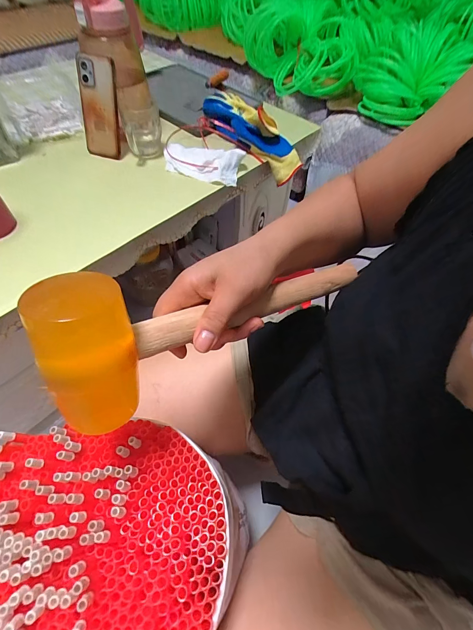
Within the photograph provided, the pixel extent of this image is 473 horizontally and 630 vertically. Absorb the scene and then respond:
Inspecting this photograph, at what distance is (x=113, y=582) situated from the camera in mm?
249

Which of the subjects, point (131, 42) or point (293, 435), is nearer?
point (293, 435)

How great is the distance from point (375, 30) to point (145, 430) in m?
1.586

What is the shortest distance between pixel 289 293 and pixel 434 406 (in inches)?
5.97

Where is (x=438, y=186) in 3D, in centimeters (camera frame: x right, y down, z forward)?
(15.5, -9.8, 23.0)

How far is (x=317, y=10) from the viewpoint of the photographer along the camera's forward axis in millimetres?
1314

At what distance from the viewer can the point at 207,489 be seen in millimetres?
279

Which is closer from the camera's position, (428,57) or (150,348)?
(150,348)

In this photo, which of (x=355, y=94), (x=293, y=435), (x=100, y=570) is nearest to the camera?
(x=100, y=570)

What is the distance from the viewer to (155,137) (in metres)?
0.644

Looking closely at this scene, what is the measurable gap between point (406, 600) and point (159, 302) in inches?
14.44

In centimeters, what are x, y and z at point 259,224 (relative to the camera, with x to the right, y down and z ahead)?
(6.6, -26.3, 87.1)

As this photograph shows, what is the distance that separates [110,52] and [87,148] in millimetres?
208

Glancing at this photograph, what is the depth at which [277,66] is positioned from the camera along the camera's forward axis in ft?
4.071

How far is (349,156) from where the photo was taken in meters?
1.047

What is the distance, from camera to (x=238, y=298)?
0.791 ft

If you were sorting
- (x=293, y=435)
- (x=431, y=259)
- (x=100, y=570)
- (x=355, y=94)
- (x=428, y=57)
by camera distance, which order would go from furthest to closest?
(x=355, y=94) → (x=428, y=57) → (x=293, y=435) → (x=100, y=570) → (x=431, y=259)

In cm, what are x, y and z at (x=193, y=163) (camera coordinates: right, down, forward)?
(-8.9, -31.6, 62.5)

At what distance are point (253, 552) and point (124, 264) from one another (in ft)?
1.550

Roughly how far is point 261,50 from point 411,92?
0.648 metres

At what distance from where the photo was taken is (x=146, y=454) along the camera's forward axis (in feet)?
0.964

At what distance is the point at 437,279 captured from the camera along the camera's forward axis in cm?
22.3

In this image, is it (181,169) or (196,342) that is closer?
(196,342)
